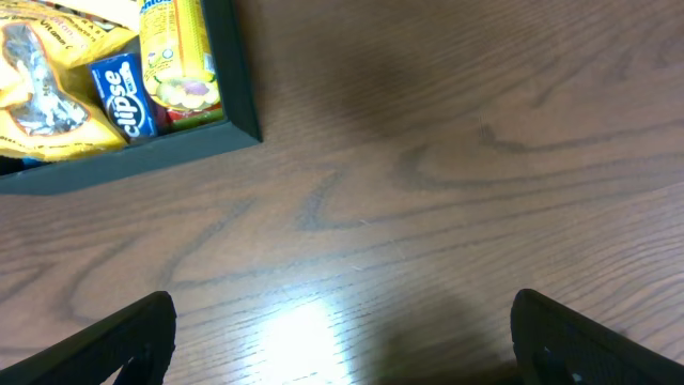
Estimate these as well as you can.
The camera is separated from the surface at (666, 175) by 11 in.
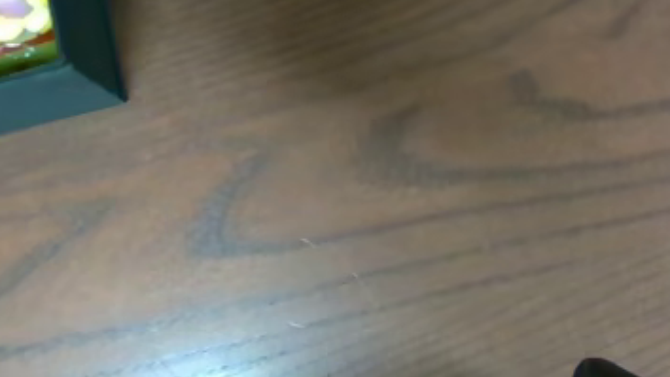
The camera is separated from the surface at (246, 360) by 12 in.
